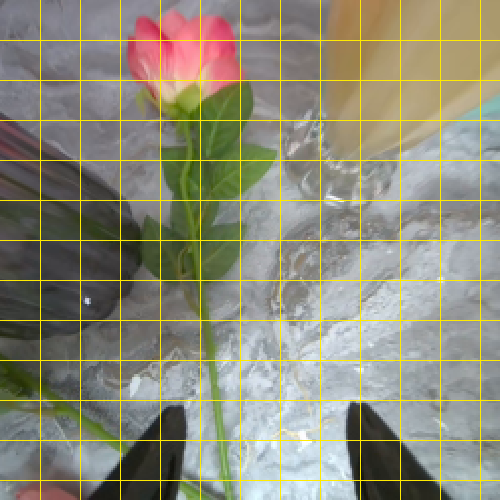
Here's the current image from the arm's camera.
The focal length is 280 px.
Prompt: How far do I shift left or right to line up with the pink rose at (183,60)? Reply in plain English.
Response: Best guess: 51 mm left.

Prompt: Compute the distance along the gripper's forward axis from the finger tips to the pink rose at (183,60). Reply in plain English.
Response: 144 mm from the fingertips.

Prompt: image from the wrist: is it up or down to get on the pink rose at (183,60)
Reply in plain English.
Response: Up, in its own frame.

